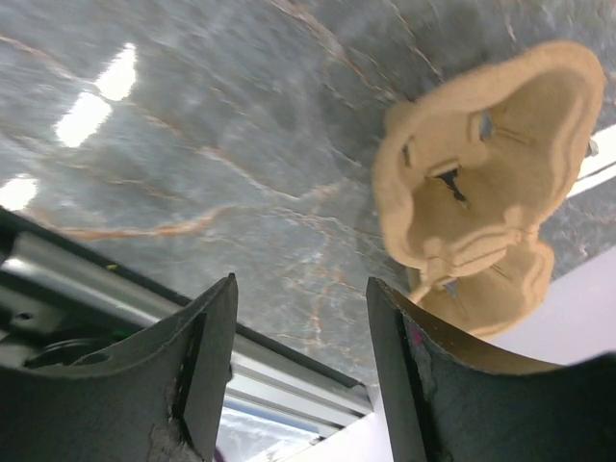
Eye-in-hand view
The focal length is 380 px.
Out of the spot at <438, 226> and the spot at <343, 266>, which is closer in? Answer: The spot at <438, 226>.
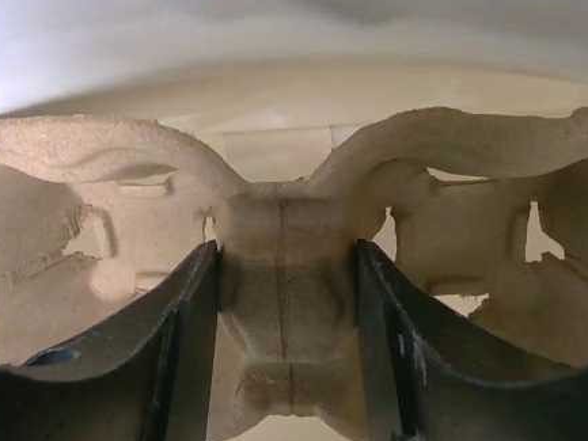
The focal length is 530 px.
Out of the spot at <169, 387> and the spot at <450, 113>, which is closer in? Answer: The spot at <169, 387>.
